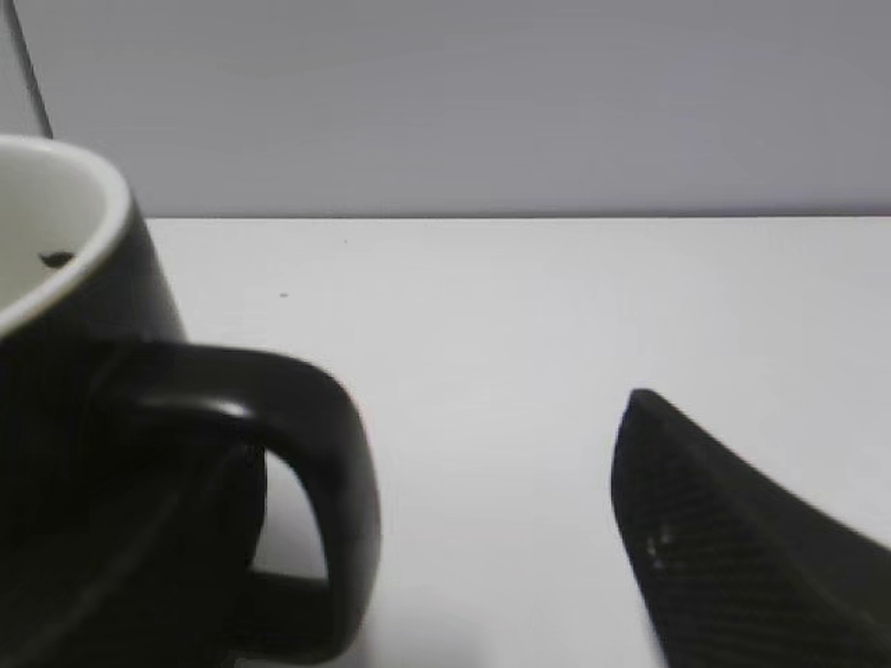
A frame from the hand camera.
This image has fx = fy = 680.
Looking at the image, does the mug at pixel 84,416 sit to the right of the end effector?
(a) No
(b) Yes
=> (a)
